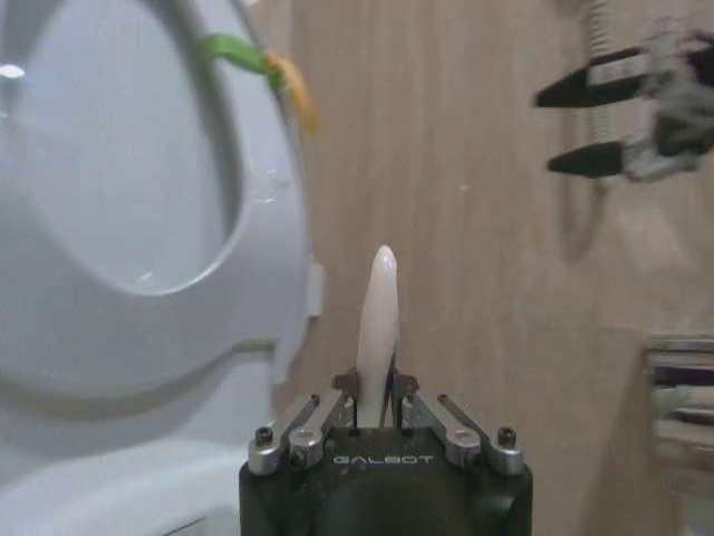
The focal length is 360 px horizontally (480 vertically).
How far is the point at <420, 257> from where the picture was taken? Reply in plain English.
The point at <420, 257> sits about 74 cm away.
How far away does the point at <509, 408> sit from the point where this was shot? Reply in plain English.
Around 62 cm.
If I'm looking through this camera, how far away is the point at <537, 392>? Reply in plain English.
60 cm, roughly.
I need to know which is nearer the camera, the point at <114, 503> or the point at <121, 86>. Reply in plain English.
The closer one is the point at <114, 503>.
